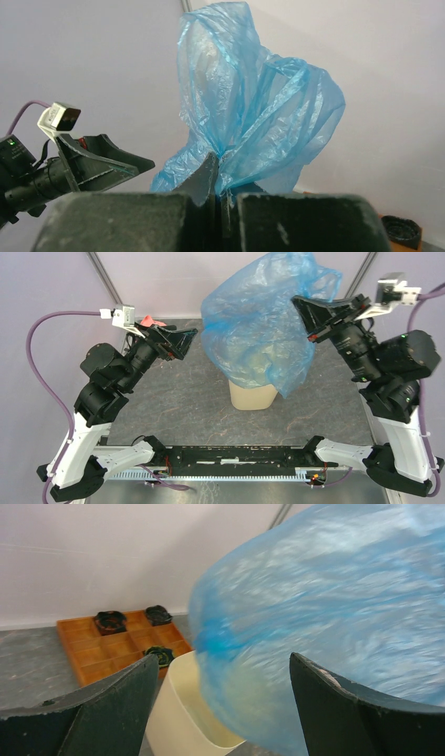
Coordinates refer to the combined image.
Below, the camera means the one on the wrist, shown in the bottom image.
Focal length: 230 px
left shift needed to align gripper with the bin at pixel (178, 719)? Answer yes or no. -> yes
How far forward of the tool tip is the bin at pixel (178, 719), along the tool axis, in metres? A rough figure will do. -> 0.06
